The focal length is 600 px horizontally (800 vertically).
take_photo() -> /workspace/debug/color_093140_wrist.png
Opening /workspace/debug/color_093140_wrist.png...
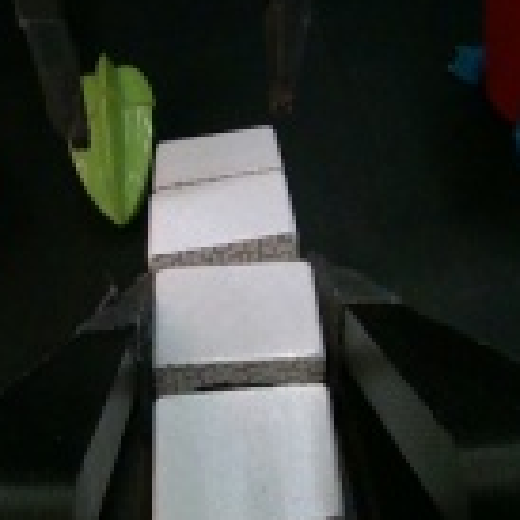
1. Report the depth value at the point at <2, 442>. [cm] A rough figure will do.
8 cm
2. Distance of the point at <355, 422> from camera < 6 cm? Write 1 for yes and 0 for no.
0
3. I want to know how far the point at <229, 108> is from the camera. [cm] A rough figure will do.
38 cm
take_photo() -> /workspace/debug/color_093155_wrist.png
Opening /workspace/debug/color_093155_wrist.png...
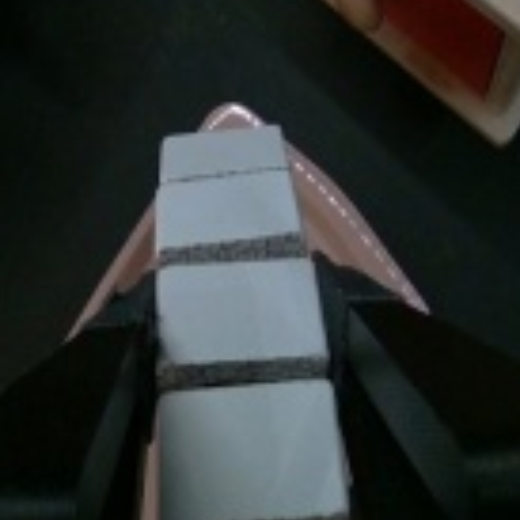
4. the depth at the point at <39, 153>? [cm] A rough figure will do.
36 cm
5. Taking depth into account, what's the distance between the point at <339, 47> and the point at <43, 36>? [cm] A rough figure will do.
19 cm
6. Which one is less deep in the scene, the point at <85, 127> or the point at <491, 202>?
The point at <491, 202>
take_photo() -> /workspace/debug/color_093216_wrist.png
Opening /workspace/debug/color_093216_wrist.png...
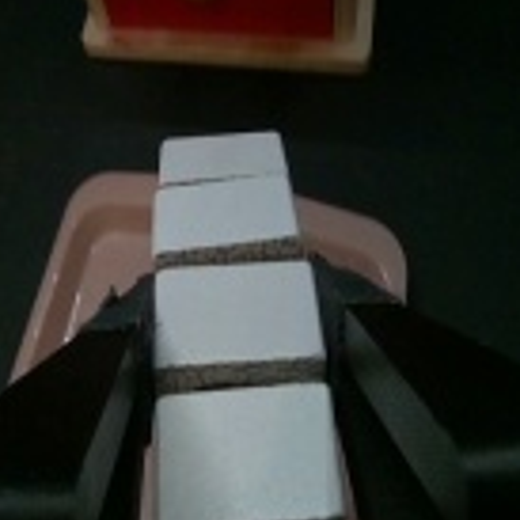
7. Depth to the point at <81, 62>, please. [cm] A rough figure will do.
32 cm
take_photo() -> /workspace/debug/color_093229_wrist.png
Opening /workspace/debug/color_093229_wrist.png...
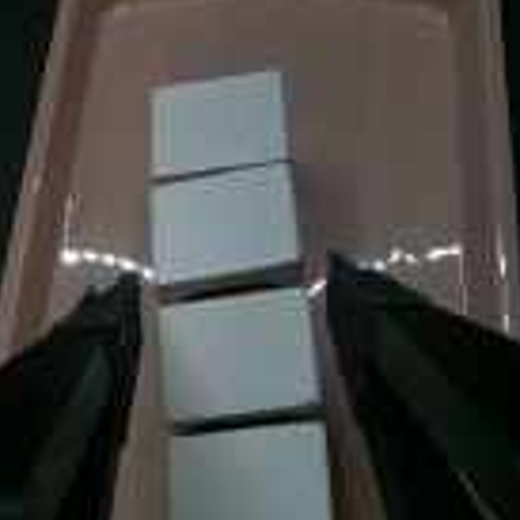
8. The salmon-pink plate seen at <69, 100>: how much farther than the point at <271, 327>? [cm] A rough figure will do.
6 cm
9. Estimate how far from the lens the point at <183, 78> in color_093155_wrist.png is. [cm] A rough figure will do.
34 cm
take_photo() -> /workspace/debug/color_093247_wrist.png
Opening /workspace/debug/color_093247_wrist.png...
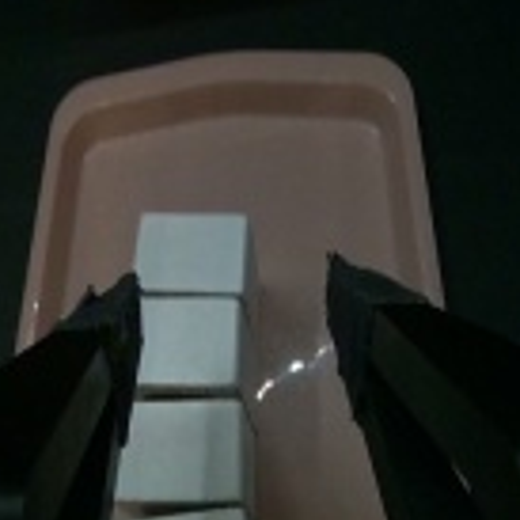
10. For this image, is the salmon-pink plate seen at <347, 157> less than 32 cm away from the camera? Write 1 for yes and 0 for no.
1
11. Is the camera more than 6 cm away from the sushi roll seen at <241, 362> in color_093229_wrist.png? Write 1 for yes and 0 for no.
1
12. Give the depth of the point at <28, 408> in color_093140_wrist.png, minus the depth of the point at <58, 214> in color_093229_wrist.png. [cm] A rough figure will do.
-11 cm
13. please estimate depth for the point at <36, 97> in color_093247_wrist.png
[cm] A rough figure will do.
27 cm
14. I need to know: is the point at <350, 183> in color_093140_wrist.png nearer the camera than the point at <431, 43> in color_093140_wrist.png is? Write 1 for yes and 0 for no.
1
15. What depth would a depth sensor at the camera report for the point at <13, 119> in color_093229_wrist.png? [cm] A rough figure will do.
21 cm
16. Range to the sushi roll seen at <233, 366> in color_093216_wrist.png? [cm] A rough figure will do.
12 cm
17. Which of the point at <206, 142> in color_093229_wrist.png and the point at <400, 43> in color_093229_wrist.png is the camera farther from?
The point at <400, 43> in color_093229_wrist.png
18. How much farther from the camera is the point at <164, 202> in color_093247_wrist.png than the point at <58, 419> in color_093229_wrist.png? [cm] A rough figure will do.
16 cm
